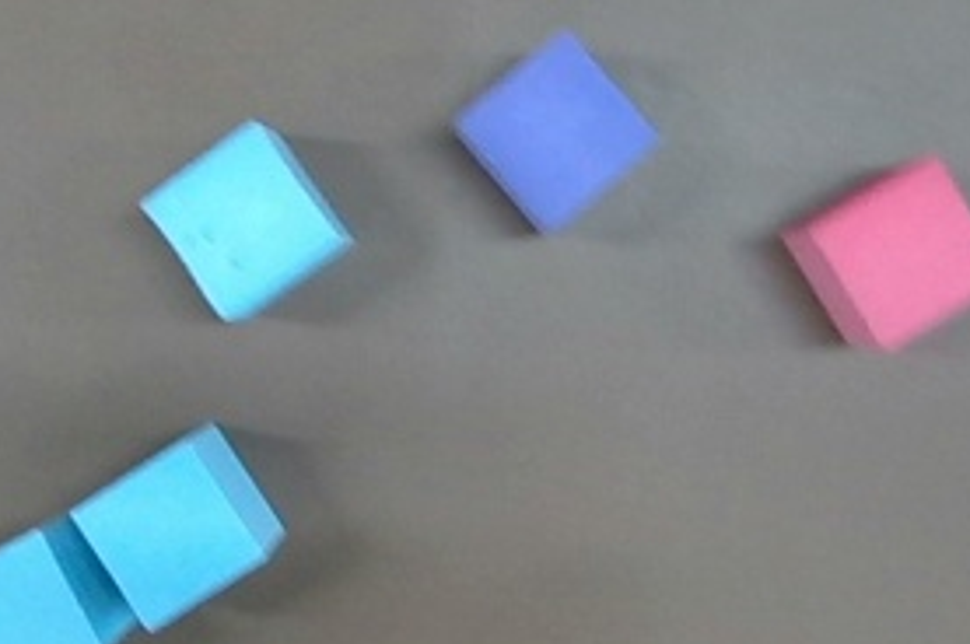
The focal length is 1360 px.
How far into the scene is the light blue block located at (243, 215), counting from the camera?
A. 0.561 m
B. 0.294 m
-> A
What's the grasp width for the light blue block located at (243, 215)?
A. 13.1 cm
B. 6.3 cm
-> B
